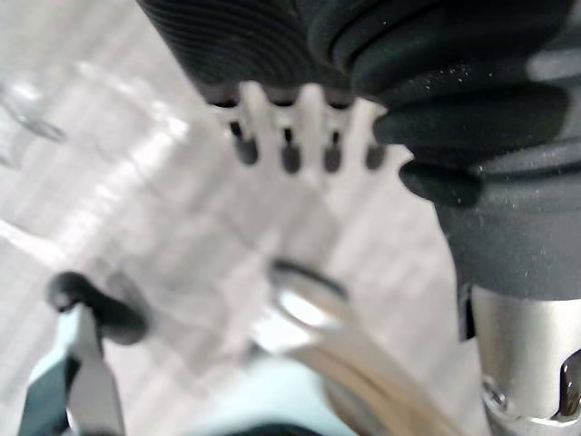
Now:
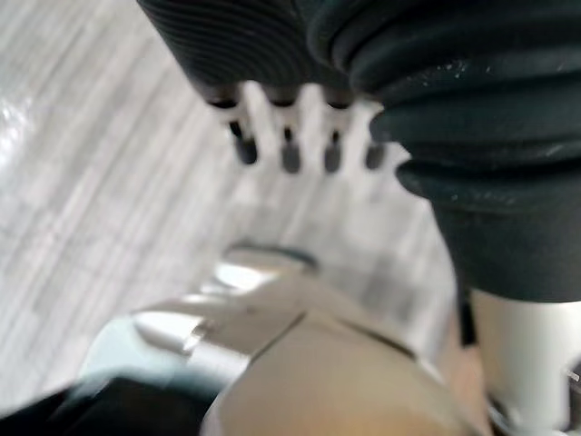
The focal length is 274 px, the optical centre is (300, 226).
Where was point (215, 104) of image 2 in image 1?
on the gripper
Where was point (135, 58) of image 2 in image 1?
hidden
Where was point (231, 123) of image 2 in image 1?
on the gripper
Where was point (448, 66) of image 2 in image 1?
on the gripper
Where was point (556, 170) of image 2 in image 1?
on the gripper
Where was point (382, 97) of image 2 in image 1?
on the gripper
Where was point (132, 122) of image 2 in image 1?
hidden
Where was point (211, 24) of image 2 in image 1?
on the gripper
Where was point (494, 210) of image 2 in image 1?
on the gripper
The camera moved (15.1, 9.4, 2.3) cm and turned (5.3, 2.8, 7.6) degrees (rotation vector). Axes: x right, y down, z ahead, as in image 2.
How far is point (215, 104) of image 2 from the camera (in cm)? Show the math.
In image 1: it moves with the camera, so can't triangulate
Depth by eye ~ 13.4 cm
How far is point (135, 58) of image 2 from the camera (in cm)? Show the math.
In image 1: hidden, so can't triangulate
Depth by eye ~ 54.2 cm
